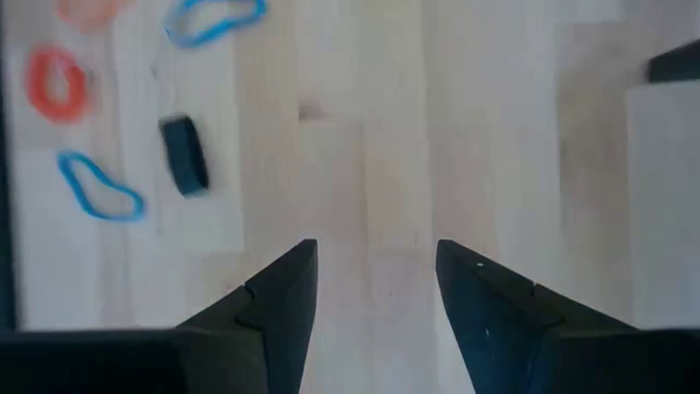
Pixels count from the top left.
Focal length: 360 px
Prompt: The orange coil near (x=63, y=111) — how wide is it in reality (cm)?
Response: About 4.5 cm

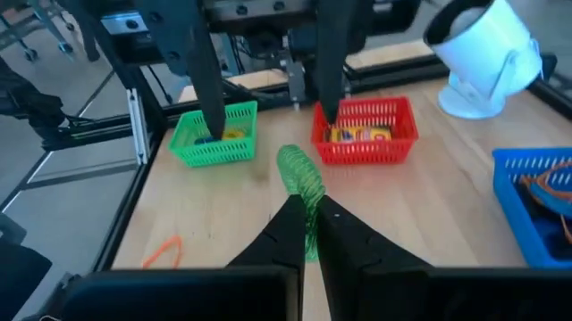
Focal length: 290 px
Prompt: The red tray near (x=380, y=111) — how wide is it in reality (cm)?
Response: About 15.5 cm

